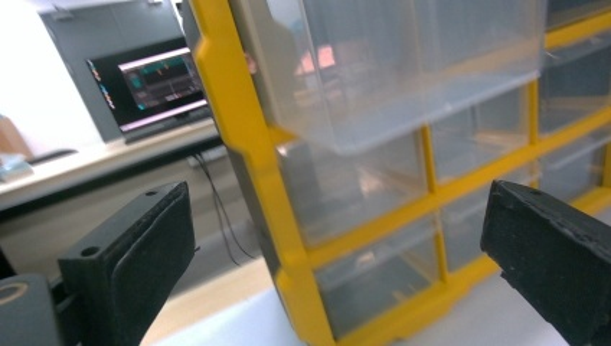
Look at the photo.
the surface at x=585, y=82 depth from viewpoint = 30 cm
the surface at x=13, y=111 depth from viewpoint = 288 cm
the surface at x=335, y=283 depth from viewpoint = 23 cm
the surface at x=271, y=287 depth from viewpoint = 41 cm
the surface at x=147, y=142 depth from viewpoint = 120 cm
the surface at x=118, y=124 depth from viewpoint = 138 cm
